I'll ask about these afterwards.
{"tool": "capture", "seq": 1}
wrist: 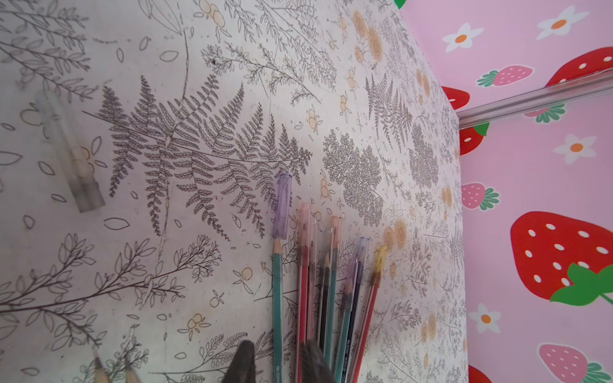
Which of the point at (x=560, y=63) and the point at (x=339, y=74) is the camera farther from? the point at (x=560, y=63)
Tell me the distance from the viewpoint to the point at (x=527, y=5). 19 inches
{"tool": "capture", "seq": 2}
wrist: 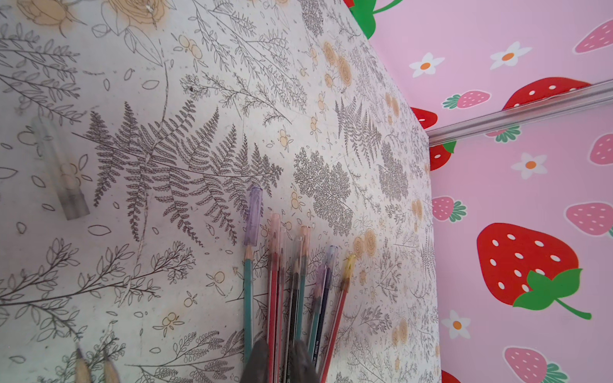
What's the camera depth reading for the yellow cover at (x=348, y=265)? 13 inches
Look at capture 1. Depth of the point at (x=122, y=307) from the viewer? 4 inches
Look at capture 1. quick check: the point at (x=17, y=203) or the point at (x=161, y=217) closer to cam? the point at (x=17, y=203)
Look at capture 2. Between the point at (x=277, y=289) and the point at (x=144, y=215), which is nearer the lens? the point at (x=144, y=215)
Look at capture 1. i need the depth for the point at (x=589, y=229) 22 inches
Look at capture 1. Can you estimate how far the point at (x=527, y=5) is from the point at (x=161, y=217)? 25 inches
